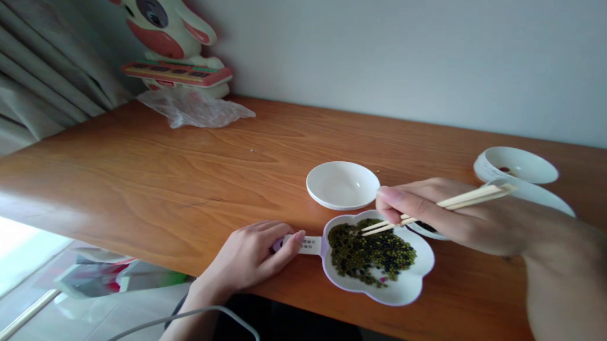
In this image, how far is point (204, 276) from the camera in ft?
0.684

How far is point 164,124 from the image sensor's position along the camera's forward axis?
1.677 feet

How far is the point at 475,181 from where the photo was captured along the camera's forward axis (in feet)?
1.113

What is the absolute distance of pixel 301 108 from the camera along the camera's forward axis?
1.857 ft

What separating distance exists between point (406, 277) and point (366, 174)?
0.194m

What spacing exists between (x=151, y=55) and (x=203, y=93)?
0.223 meters

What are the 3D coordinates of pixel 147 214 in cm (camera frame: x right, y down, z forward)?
(-25.6, 9.8, 30.1)

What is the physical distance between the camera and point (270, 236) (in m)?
0.221

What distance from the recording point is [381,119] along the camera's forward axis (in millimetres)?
534

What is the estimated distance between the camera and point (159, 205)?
12.44 inches

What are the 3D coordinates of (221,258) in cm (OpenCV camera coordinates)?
(-10.2, 14.6, 21.9)

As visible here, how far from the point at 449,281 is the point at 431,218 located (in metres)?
0.208

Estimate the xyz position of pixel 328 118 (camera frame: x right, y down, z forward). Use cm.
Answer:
(7.4, -19.8, 53.7)

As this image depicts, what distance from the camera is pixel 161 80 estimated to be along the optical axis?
0.516 metres

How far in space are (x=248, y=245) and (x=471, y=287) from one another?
305 millimetres

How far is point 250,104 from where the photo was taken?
22.85 inches

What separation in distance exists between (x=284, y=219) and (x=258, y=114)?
417 mm
